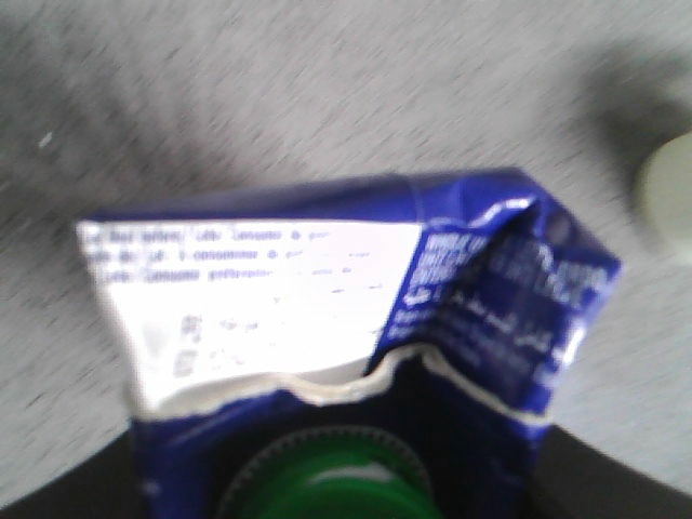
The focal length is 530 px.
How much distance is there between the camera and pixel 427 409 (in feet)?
0.273

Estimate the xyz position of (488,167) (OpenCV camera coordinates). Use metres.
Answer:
(0.083, -0.040, 0.313)

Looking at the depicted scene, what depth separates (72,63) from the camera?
0.264 metres

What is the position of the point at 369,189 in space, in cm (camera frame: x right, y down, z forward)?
(0.3, -0.6, 6.7)

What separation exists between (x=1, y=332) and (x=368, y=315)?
240mm

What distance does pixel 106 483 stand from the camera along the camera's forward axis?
0.069m

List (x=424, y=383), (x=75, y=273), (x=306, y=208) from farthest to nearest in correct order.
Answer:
(x=75, y=273) → (x=424, y=383) → (x=306, y=208)

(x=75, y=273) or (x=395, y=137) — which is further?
(x=395, y=137)

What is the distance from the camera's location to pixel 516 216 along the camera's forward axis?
2.92 inches

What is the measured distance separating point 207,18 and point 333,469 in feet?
0.875

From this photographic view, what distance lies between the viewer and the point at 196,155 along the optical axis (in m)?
0.275

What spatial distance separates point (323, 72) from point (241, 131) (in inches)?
2.22

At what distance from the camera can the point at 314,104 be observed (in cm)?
29.1

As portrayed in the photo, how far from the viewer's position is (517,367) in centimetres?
6.9

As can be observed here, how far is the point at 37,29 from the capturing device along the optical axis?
262mm

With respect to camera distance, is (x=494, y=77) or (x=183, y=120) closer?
(x=183, y=120)

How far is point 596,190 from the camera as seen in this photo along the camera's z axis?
1.065ft

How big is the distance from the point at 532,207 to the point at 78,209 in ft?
0.799

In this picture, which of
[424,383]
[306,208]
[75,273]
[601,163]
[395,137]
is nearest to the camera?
[306,208]

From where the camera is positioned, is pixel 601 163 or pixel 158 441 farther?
pixel 601 163

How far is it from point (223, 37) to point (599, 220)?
241mm

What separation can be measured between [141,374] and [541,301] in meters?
0.049

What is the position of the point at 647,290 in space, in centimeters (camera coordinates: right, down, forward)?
(17.7, 3.2, 31.6)
